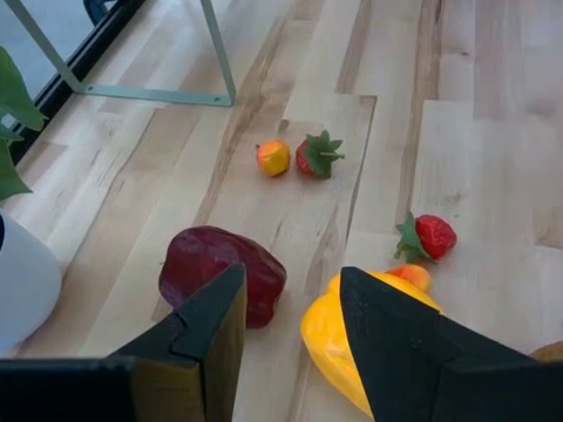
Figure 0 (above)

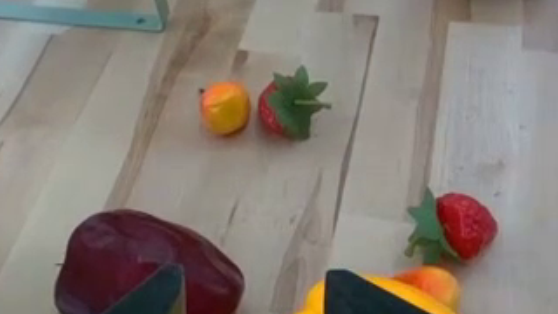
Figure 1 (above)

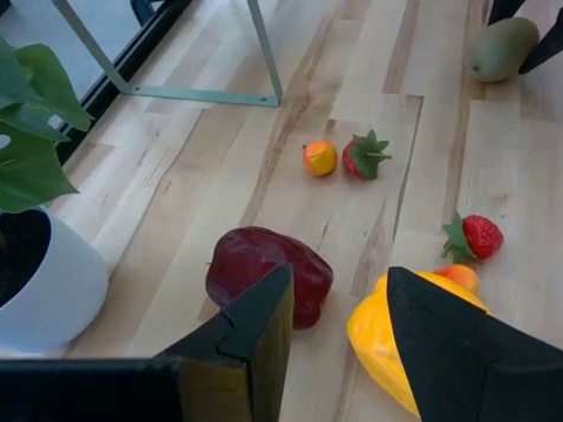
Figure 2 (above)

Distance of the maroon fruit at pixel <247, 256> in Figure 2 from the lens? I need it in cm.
Approximately 24.3cm
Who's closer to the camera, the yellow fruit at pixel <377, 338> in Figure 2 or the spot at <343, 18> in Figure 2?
The yellow fruit at pixel <377, 338> in Figure 2
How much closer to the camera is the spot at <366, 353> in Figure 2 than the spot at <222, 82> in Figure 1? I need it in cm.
13.6cm
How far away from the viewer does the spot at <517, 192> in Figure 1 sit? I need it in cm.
Approximately 31.0cm
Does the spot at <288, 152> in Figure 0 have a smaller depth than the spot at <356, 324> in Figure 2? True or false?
False
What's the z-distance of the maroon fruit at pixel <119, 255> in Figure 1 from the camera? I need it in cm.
Approximately 23.2cm
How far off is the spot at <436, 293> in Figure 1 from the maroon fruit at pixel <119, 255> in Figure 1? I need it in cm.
Approximately 13.7cm
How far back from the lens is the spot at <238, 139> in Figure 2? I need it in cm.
Approximately 39.0cm
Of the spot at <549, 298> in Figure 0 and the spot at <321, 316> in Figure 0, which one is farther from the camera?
The spot at <549, 298> in Figure 0
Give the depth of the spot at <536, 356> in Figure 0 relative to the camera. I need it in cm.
Approximately 23.0cm
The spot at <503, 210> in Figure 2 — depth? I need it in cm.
Approximately 28.4cm
